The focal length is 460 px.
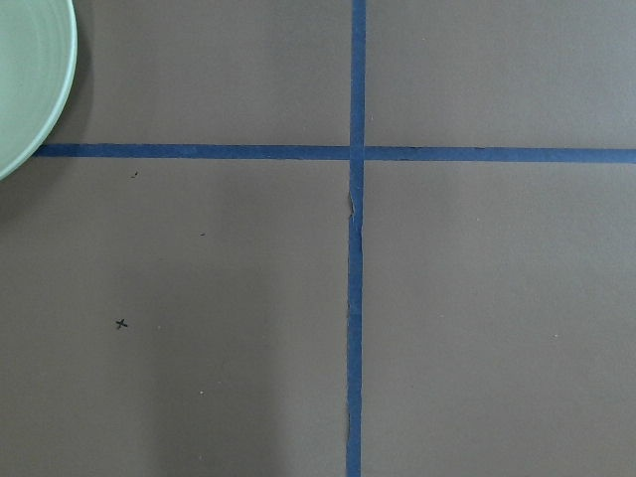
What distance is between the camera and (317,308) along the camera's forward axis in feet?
1.089

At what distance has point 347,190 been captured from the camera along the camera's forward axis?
0.335 meters

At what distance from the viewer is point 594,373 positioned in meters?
0.332

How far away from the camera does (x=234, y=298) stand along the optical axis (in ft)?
1.088

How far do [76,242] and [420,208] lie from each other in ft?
0.824

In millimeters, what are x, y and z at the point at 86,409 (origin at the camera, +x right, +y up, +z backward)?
(-166, -124, -328)

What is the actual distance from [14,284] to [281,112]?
230 mm

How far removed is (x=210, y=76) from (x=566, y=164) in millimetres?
269

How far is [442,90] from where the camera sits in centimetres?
33.8

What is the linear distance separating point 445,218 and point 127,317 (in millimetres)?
241

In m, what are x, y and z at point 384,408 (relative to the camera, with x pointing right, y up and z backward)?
(0.046, -0.123, -0.330)

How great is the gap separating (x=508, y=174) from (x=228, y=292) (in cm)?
22.1

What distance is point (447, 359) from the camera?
1.086ft

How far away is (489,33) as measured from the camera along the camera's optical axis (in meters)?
0.339

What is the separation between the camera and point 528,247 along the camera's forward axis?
0.334 metres

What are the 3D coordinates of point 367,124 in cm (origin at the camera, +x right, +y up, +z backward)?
(3.5, 8.2, -33.6)

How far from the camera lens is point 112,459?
32.7 centimetres

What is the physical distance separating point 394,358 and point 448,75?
211 millimetres
